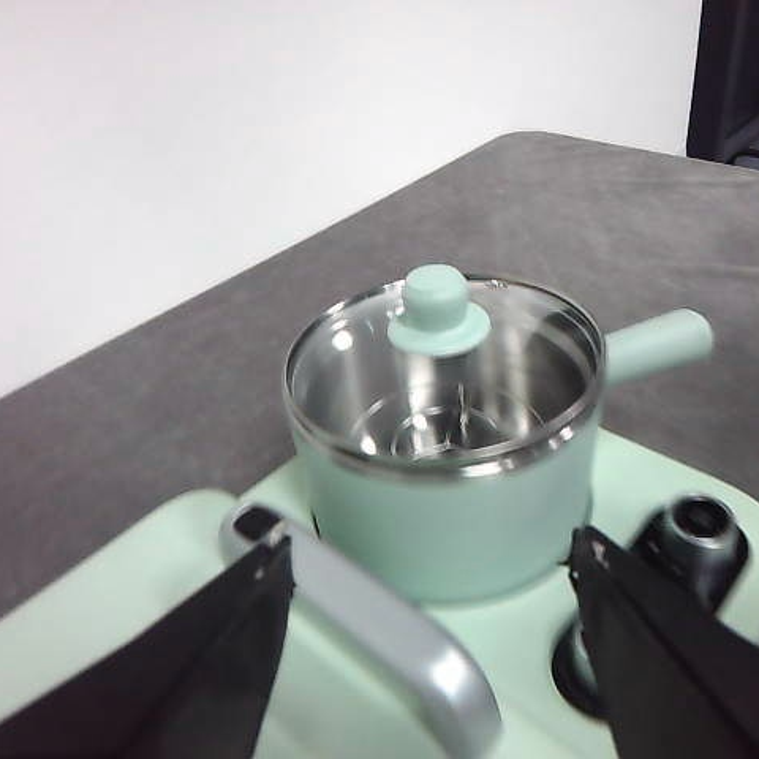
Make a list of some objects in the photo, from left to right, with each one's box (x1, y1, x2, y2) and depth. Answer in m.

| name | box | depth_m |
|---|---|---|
| mint green pot | [285, 278, 713, 602] | 0.313 |
| mint green electric cooker | [285, 264, 713, 602] | 0.394 |

